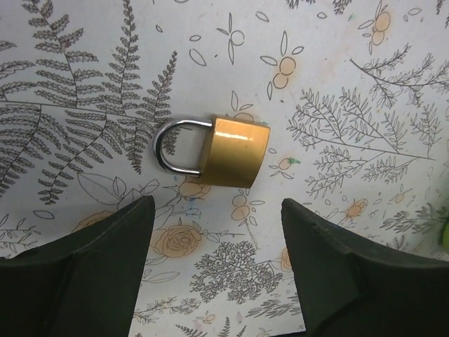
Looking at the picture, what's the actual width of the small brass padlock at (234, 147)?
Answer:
~3.6 centimeters.
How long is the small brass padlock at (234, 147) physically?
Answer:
~5.7 centimeters.
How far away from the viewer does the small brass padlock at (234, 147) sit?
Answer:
~13.8 centimeters.
